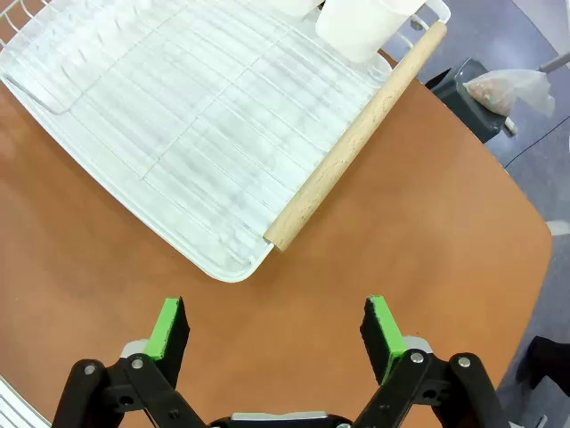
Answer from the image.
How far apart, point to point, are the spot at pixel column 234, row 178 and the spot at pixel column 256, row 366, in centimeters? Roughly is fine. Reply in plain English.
The distance separating the spot at pixel column 234, row 178 and the spot at pixel column 256, row 366 is roughly 18 cm.

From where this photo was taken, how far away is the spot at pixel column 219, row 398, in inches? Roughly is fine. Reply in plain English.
The estimated depth of the spot at pixel column 219, row 398 from the camera is 11 in.

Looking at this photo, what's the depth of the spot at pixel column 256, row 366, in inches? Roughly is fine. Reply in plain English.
Seen from the camera, the spot at pixel column 256, row 366 lies at a depth of 11 in.

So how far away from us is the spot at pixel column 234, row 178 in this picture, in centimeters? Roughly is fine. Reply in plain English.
Relative to the camera, the spot at pixel column 234, row 178 sits at a depth of 30 cm.

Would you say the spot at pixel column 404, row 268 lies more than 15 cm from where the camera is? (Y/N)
Y

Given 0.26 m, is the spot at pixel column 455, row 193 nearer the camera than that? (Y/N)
N

